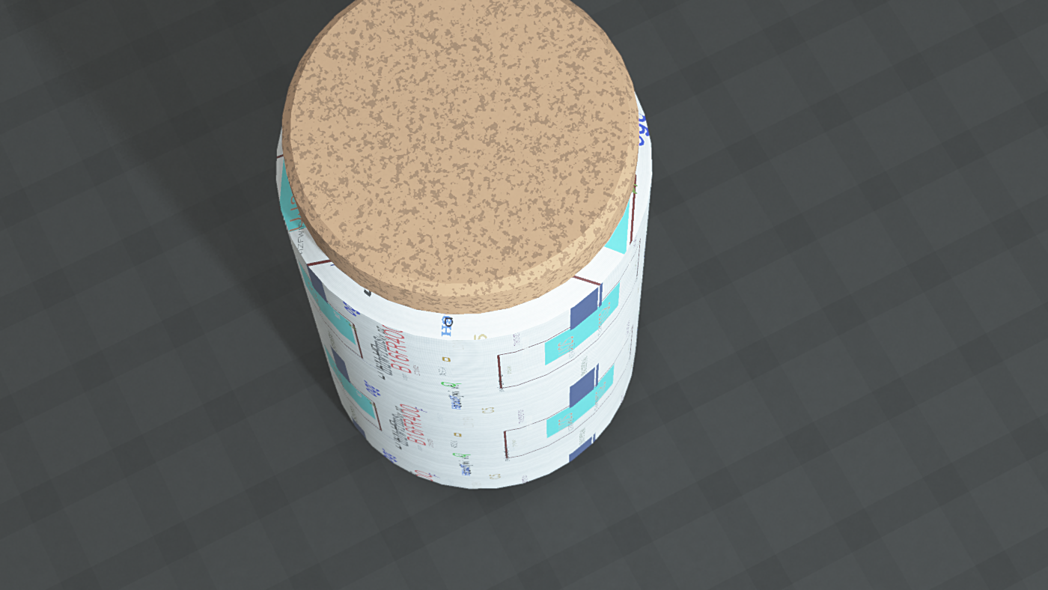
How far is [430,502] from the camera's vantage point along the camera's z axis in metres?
0.60

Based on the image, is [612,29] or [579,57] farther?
[612,29]

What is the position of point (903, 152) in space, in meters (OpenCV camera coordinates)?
(0.102, -0.038, 0.632)

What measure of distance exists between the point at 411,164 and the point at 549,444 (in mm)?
119

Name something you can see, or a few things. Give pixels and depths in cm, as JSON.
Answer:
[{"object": "jar", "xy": [469, 228], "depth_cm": 47.0}]

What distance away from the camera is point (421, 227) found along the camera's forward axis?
471 mm

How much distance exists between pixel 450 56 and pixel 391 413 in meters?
0.10

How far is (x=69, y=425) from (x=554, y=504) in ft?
0.42

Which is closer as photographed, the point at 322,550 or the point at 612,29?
the point at 322,550

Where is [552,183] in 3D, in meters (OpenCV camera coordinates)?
(0.006, -0.023, 0.473)

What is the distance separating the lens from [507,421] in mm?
542

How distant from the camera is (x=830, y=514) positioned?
59.9 cm

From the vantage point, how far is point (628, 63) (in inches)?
25.26

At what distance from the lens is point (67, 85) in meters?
0.64

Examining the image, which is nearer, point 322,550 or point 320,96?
point 320,96

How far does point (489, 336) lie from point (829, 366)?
15.5 cm

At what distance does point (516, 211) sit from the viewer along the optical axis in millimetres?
472

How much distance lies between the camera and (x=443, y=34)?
0.48 meters
